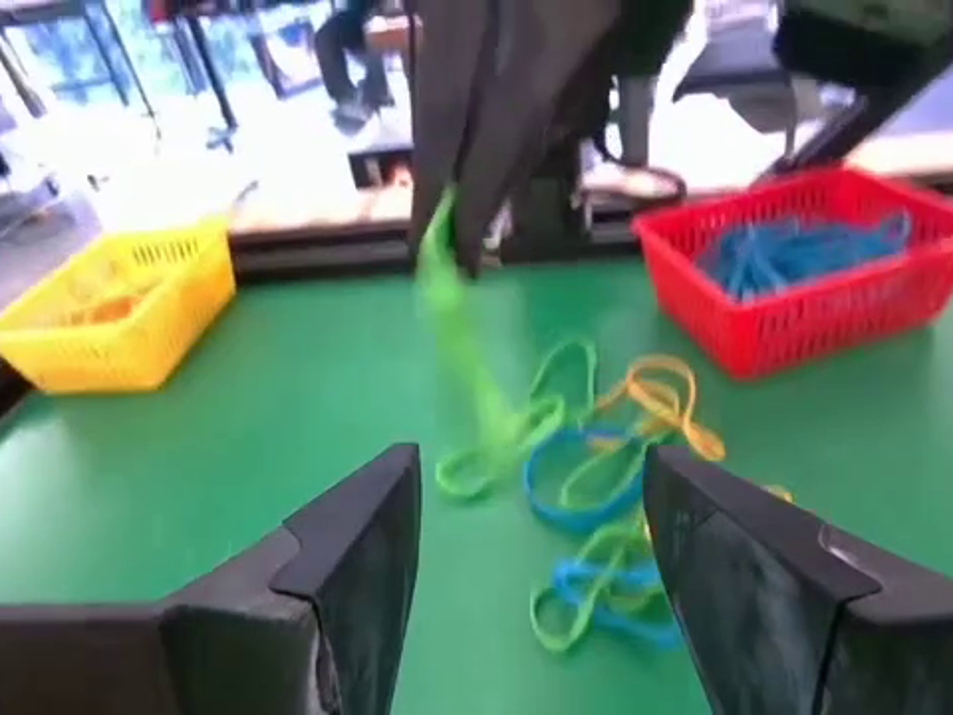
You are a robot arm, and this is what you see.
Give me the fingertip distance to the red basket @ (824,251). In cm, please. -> About 32.2 cm
